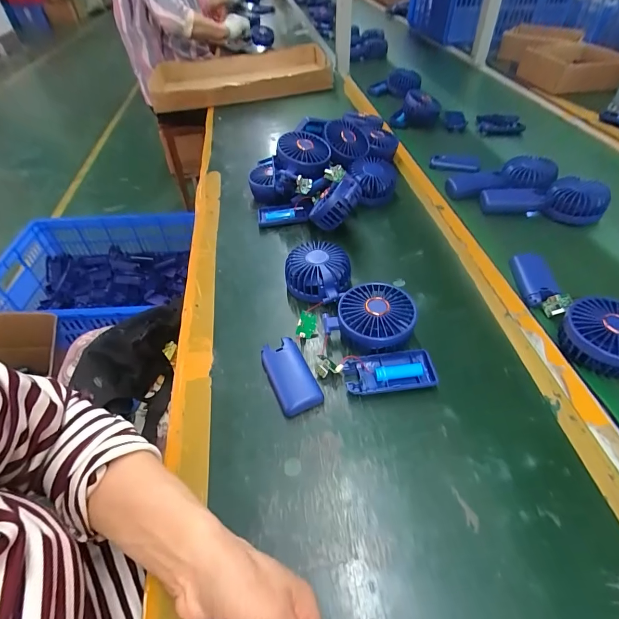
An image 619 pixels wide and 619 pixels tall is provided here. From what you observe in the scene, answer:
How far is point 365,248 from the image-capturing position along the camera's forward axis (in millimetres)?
610

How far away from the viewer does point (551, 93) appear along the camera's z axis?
106.3 cm

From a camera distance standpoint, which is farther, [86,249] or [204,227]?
[86,249]

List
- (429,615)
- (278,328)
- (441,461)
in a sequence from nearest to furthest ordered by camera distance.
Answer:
(429,615)
(441,461)
(278,328)

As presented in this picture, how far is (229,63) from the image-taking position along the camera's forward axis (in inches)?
48.82

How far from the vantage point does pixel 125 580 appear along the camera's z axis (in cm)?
31.9

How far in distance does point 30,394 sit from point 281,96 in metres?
1.080

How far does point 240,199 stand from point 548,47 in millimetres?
1082

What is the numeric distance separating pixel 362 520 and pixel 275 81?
114.0cm

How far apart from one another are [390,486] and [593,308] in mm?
303

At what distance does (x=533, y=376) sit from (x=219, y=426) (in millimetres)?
340

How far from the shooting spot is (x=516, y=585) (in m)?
0.275

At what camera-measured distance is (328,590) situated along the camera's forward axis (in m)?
0.275

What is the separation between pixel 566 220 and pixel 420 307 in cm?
33.9

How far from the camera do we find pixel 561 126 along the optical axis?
105.3cm

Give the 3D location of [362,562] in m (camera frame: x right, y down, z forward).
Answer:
(0.042, 0.200, 0.286)

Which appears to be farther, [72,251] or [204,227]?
[72,251]

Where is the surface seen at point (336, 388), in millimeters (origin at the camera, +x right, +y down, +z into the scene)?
(30, 86, 398)

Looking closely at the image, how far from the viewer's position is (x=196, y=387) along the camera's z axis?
15.93 inches

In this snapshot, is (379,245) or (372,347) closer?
(372,347)

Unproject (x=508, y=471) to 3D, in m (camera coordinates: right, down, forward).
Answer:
(0.181, 0.148, 0.330)

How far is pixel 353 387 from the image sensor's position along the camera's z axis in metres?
0.378

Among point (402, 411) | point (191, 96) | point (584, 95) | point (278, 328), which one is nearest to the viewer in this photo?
point (402, 411)
